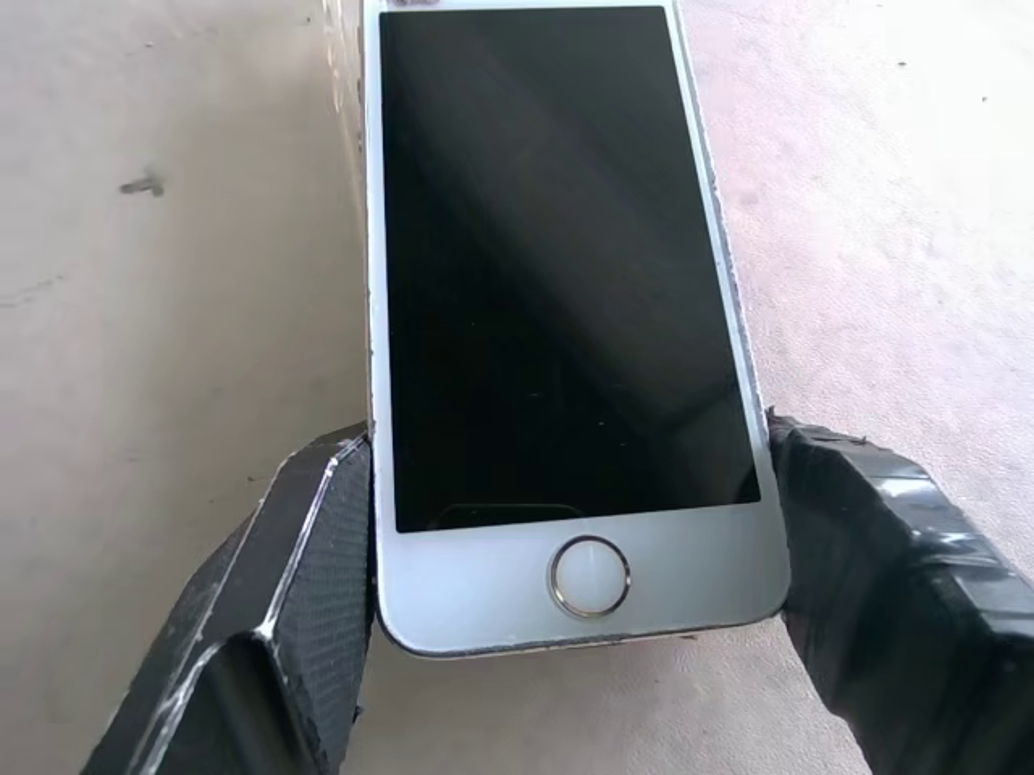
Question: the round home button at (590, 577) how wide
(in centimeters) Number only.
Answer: 1.0

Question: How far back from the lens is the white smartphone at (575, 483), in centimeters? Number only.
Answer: 8.8

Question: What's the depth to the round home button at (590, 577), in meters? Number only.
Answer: 0.084

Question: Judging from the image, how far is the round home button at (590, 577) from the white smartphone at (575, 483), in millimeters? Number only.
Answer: 13

